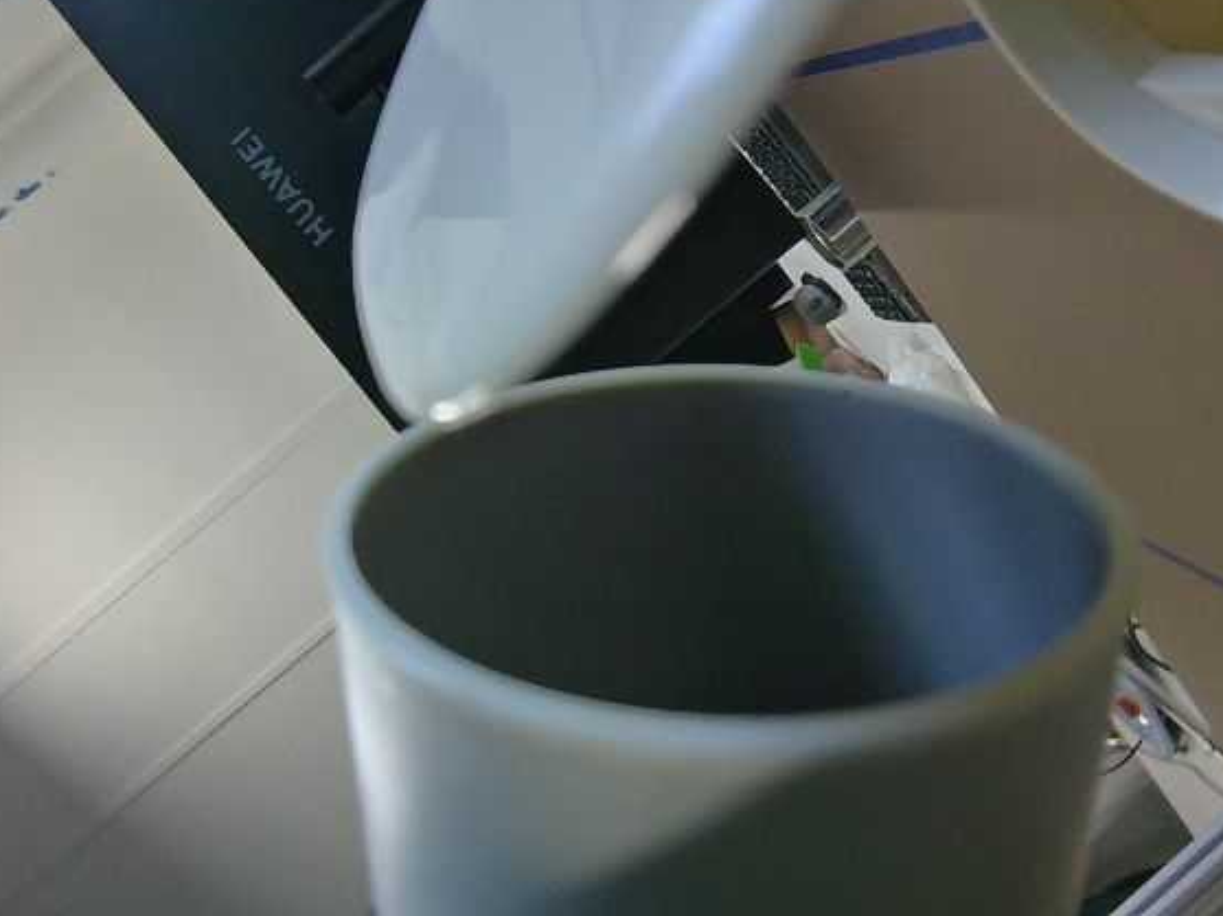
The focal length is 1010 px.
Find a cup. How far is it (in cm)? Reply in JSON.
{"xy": [719, 640], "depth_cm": 15.4}
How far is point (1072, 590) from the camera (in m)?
0.135
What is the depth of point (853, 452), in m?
0.147
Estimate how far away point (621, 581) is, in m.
0.153
